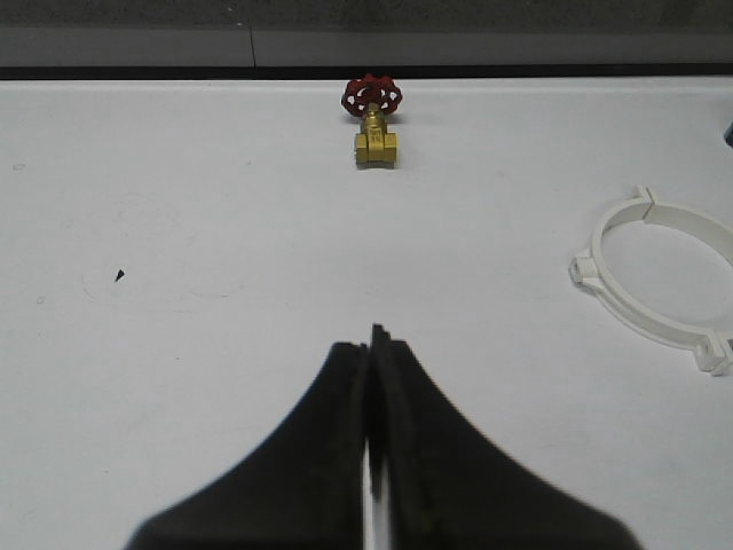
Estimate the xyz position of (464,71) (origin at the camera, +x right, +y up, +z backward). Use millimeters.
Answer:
(96, 176, -559)

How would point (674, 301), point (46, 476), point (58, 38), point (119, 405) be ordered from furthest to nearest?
point (58, 38)
point (674, 301)
point (119, 405)
point (46, 476)

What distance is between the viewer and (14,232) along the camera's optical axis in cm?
41.6

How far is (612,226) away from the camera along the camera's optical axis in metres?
0.43

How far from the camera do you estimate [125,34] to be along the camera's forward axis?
0.51m

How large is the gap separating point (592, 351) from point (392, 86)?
26.6cm

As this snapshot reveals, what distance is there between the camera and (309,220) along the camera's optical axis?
1.416ft

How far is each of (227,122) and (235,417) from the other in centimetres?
27.7

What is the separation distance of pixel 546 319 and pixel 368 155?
0.627ft

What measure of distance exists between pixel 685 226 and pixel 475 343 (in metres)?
0.20

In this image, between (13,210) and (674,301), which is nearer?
(674,301)

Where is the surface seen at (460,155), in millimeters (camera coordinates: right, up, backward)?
(80, 81, -482)

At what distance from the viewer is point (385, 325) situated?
37.4 centimetres

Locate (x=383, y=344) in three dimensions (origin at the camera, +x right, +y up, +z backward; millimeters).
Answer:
(3, -21, -122)

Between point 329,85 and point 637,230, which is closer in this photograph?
point 637,230

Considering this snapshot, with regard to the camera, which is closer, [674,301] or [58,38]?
[674,301]

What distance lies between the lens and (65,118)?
498 mm

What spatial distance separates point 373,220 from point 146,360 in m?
0.19

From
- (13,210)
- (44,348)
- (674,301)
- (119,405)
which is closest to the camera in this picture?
(119,405)

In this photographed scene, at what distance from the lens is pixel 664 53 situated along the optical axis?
0.55m

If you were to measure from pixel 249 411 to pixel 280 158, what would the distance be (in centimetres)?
22.3

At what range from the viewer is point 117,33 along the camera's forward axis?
51.0 cm

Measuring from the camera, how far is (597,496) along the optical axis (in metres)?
0.31
